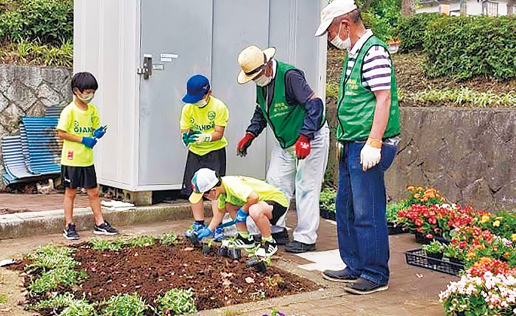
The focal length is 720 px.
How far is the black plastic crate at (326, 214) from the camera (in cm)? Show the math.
Edges: (319, 211), (335, 217)
True size: about 19.2 cm
Size in pixels = sqrt((335 - 319)^2 + (217 - 211)^2) = 17 px
Depth = focal length * true size / size in pixels = 720 * 19.2 / 17 = 813.2 cm
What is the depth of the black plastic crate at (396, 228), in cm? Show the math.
Edges: (388, 233), (408, 231)
True size: about 21.4 cm
Size in pixels = sqrt((408 - 388)^2 + (233 - 231)^2) = 20 px
Depth = focal length * true size / size in pixels = 720 * 21.4 / 20 = 770.4 cm
